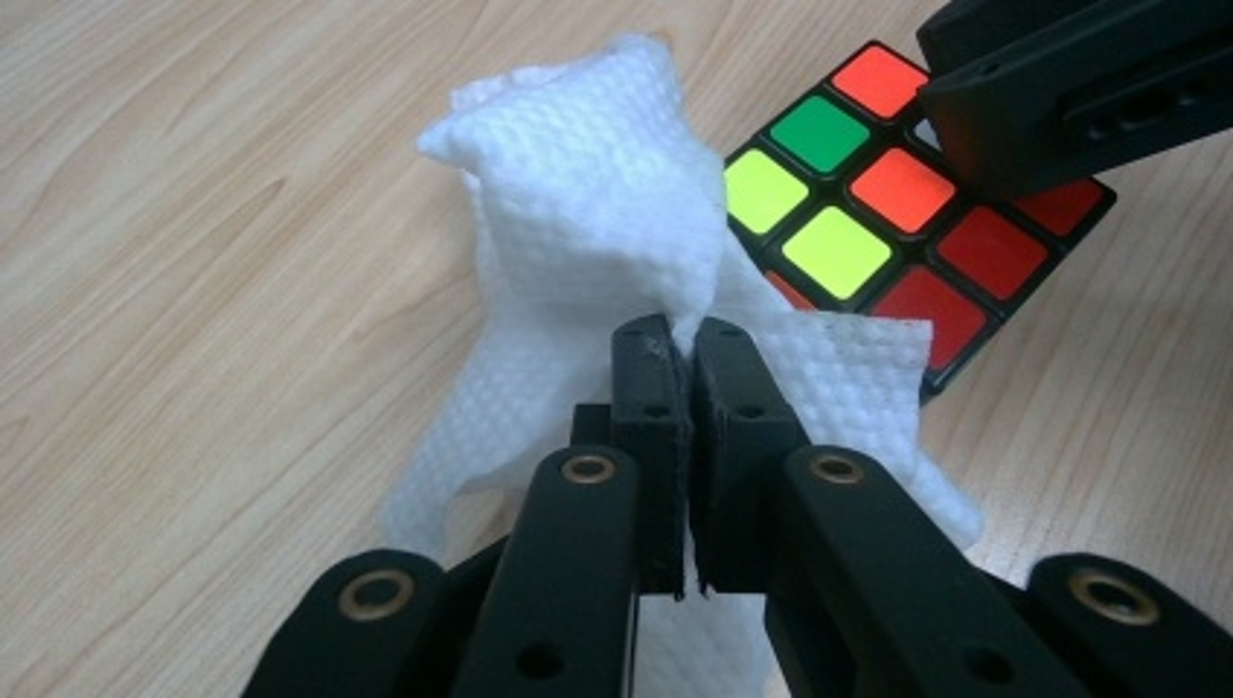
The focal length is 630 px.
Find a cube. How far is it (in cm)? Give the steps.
Position in the image: (888, 219)
Edges: (792, 103), (1016, 307)
Span in the image = √((1016 - 792)² + (307 - 103)²) = 303 px
Physical span ≈ 5.4 cm
Distance from the camera = focal length · physical span / span in the image = 630 · 5.4 / 303 = 11.2 cm
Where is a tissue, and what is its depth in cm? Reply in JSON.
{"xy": [597, 234], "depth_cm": 8.3}
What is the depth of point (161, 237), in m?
0.185
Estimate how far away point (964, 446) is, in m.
0.152
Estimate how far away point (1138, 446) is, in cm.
15.0
